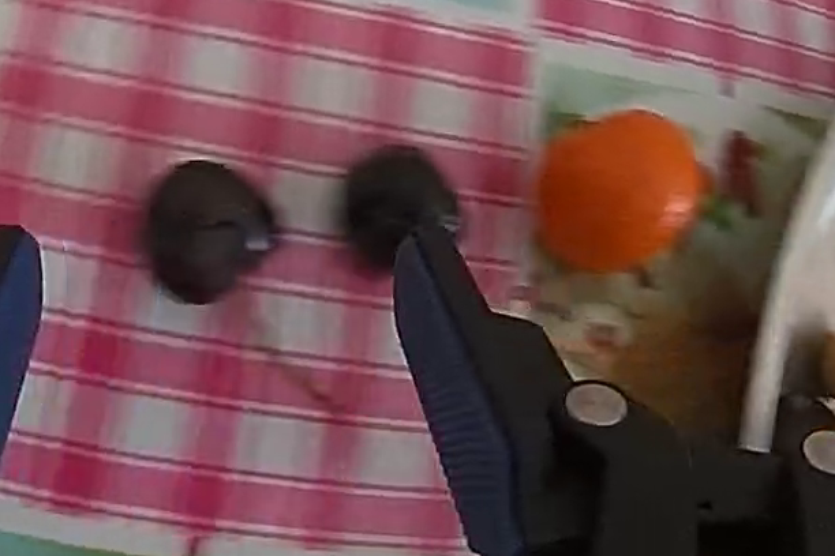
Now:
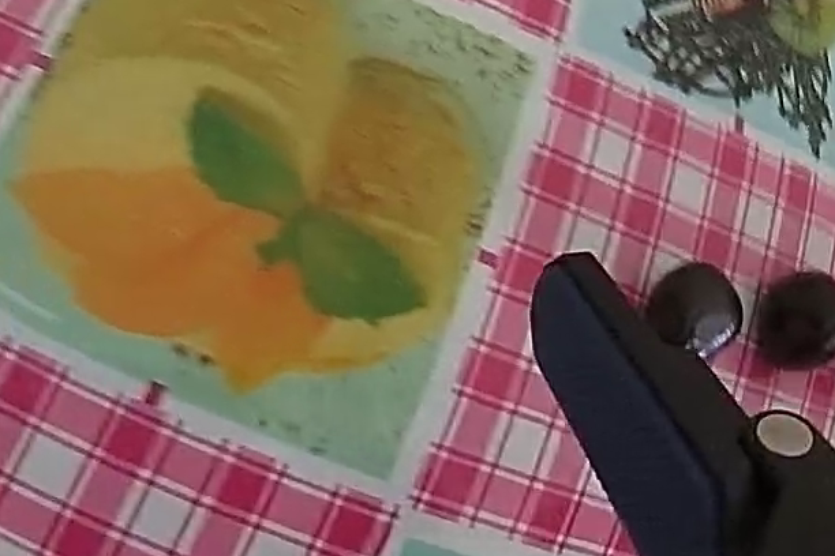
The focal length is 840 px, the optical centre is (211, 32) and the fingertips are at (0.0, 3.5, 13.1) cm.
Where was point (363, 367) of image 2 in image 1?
out of view
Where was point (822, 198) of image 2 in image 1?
[438, 43]
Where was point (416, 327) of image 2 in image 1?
out of view
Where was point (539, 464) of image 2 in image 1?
[49, 420]
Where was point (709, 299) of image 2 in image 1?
[219, 201]
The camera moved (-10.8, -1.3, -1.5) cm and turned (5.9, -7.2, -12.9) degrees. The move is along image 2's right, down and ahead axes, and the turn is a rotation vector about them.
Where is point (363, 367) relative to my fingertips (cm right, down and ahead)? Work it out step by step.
Match in image 1: out of view, so can't triangulate
Depth by eye ≈ 17.5 cm
Right of the camera ≈ 3.4 cm
Down from the camera ≈ 7.5 cm
Offset = (right, down, depth) - fingertips = (3.4, 7.5, 17.5) - (0.0, 3.5, 13.1) = (3.4, 4.0, 4.4) cm
Is that point where the fingertips would close? no
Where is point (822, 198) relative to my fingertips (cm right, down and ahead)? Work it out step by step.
Match in image 1: (438, 43)
Lens distortion: too large to triangulate
Depth by eye ≈ 19.7 cm
Right of the camera ≈ 18.1 cm
Down from the camera ≈ 4.9 cm
Offset = (right, down, depth) - fingertips = (18.1, 4.9, 19.7) - (0.0, 3.5, 13.1) = (18.1, 1.4, 6.6) cm
Is that point where the fingertips would close? no
